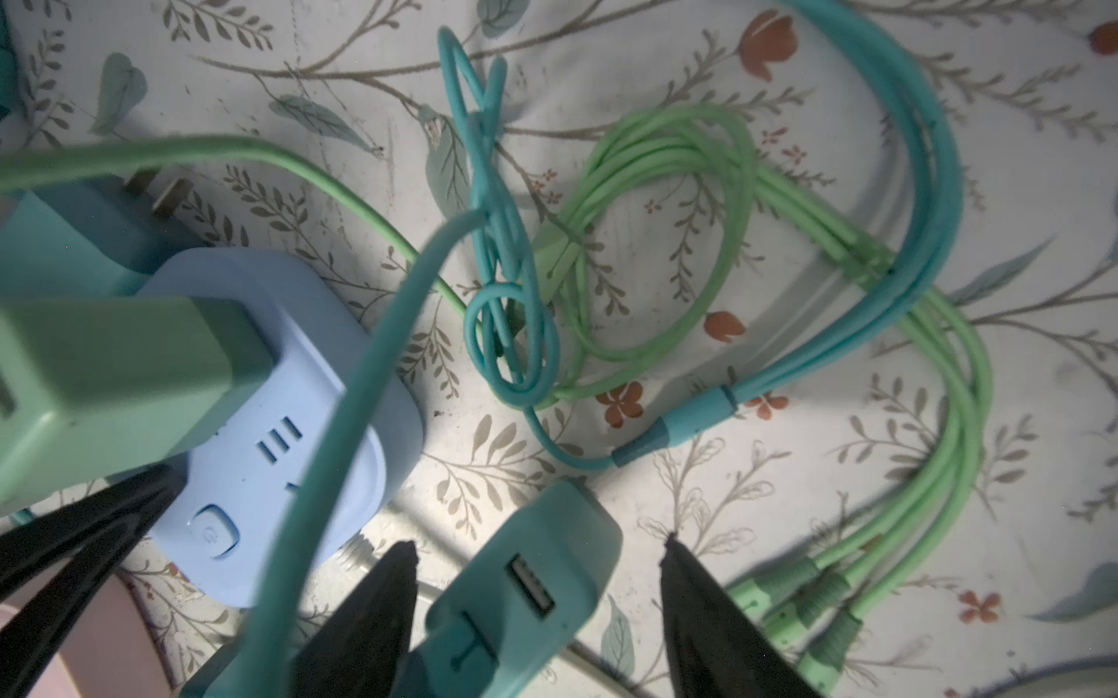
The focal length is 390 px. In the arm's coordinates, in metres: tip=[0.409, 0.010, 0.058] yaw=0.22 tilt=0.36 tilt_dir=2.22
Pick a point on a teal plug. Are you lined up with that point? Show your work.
Teal plug: at (510, 612)
Going straight down, the gripper lands at: (556, 470)
Gap right in the picture ≈ -0.004 m
Gap up in the picture ≈ -0.004 m
Picture right, in the arm's axes = (cos(yaw), sin(yaw)) = (cos(0.22), sin(0.22)) = (0.976, 0.218)
Picture up, in the arm's axes = (-sin(yaw), cos(yaw)) = (-0.218, 0.976)
Move = gap right × picture right + gap up × picture up = -0.004 × (0.976, 0.218) + (-0.004) × (-0.218, 0.976) = (-0.003, -0.005) m
New position = tip + move = (0.409, 0.010) + (-0.003, -0.005) = (0.406, 0.005) m
Length of the move = √((-0.003)² + (-0.005)²) = 0.006 m
Lined up (within 0.02 m)? 0.006 < 0.02, so yes
